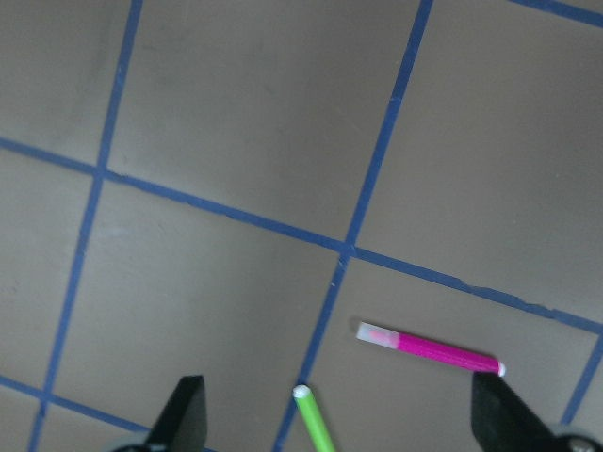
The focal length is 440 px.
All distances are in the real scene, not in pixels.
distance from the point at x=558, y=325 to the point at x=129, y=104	17 inches.
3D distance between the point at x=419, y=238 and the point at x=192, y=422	12 inches.
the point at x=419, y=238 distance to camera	15 inches.
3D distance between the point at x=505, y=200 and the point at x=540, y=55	5 inches.
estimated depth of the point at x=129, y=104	15 inches.
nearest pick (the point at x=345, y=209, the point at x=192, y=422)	The point at x=192, y=422.
